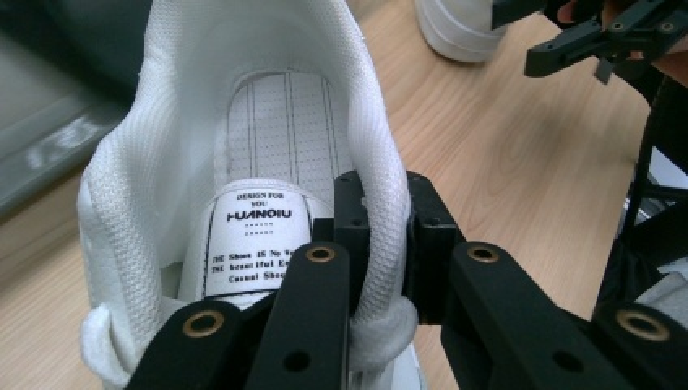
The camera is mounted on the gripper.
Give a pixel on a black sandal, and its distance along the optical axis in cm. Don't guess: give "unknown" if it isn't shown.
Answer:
unknown
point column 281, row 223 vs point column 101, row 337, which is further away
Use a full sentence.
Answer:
Seen from the camera, of point column 281, row 223 and point column 101, row 337 the further one is point column 281, row 223.
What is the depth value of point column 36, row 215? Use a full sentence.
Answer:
Seen from the camera, point column 36, row 215 lies at a depth of 20.4 cm.
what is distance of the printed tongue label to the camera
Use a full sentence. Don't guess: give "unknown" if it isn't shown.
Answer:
The distance from the camera to the printed tongue label is 11.4 cm.
